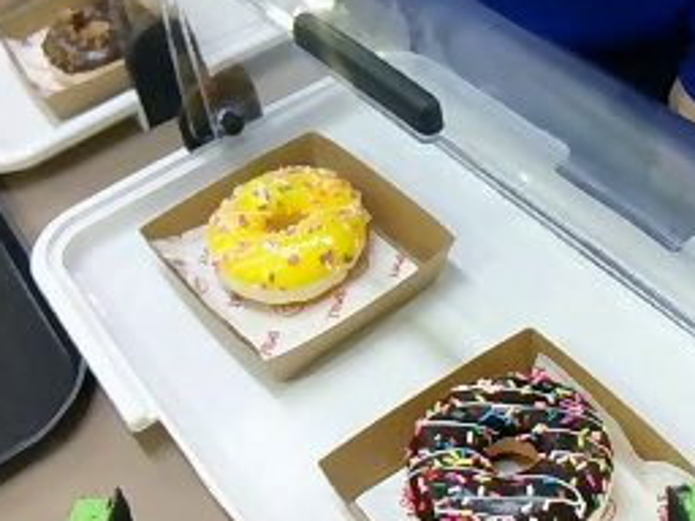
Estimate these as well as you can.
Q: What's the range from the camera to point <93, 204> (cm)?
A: About 61.9 cm.
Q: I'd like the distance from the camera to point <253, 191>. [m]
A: Somewhere near 0.586 m.
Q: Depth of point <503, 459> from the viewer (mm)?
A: Roughly 428 mm.
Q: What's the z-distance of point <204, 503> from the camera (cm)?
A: Roughly 48.4 cm from the viewpoint.
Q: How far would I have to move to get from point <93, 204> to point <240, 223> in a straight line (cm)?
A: About 11.3 cm.
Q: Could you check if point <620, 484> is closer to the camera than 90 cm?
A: yep
